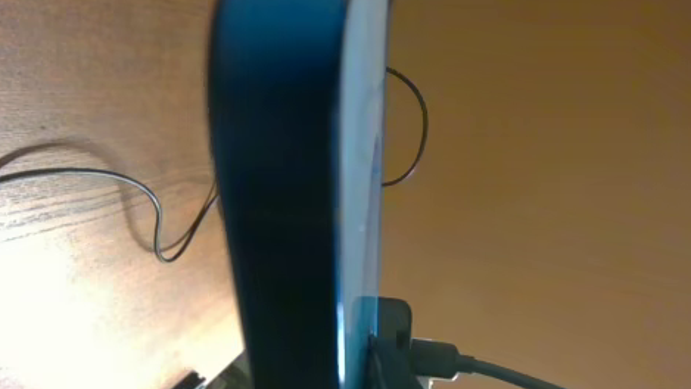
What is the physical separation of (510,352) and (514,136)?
37.5 centimetres

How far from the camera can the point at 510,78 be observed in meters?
0.747

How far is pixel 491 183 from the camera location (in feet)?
2.581

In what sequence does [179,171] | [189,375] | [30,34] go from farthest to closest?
[189,375] → [179,171] → [30,34]

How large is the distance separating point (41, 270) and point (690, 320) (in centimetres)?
83.7

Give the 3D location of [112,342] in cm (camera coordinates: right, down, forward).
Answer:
(-23.0, 14.7, 47.5)

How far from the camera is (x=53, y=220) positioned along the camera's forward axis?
34.9 centimetres

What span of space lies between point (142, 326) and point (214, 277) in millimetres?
122

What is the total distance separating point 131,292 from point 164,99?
0.196m

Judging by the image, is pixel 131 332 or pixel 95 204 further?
pixel 131 332

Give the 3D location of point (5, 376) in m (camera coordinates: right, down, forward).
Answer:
(-0.259, 0.139, 0.365)

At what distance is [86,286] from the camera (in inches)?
16.04

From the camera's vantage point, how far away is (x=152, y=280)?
1.615 ft

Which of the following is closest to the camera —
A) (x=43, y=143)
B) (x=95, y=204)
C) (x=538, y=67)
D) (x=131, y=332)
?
(x=43, y=143)

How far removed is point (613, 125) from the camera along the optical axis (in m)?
0.702

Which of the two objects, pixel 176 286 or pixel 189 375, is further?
pixel 189 375

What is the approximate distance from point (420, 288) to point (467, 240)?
126mm

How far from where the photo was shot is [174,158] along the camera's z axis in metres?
0.447

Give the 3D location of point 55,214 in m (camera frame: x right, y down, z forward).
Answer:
(-0.211, 0.014, 0.348)

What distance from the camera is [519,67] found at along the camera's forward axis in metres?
0.739

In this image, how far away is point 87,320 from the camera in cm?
42.7

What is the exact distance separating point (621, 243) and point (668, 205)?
8.6 cm

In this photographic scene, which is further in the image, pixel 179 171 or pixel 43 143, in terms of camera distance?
pixel 179 171
